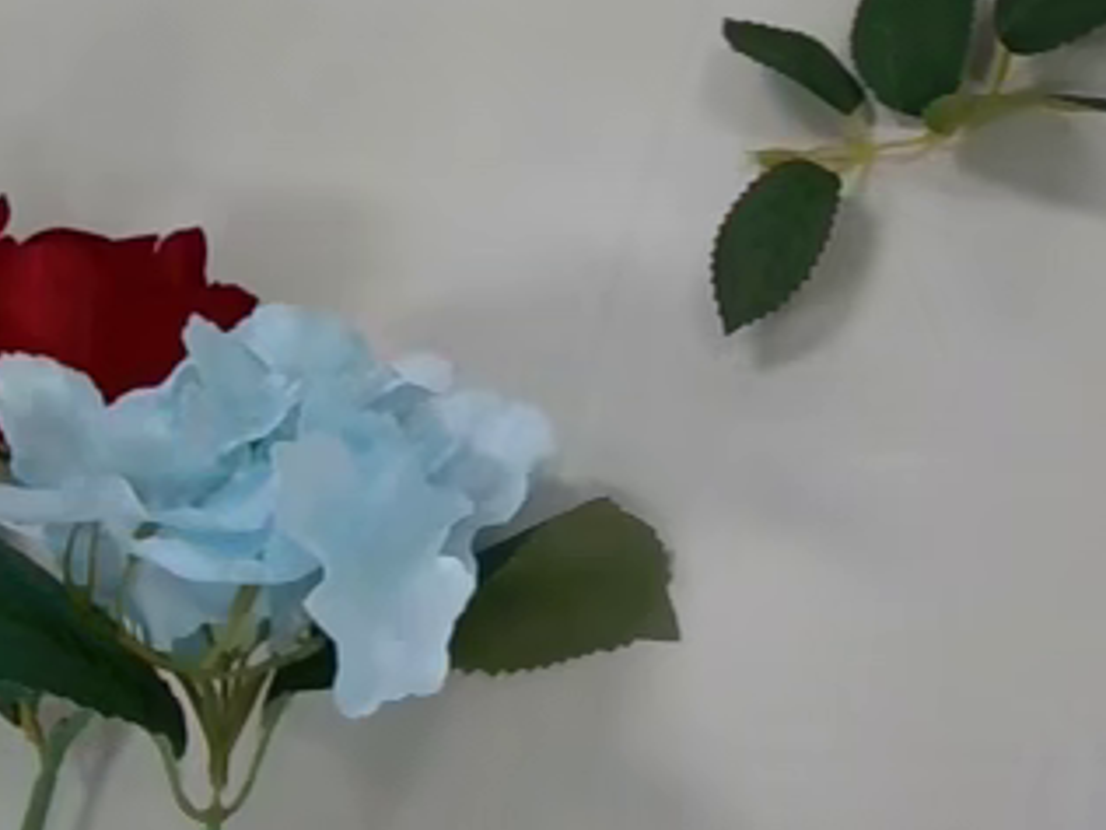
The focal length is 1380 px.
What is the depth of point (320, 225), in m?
0.42
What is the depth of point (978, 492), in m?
0.29
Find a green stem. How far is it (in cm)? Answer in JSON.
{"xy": [57, 747], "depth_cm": 39.1}
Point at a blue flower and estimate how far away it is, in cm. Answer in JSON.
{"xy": [285, 457], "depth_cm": 28.6}
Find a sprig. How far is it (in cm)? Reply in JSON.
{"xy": [915, 29], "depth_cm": 33.1}
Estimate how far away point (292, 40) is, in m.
0.46
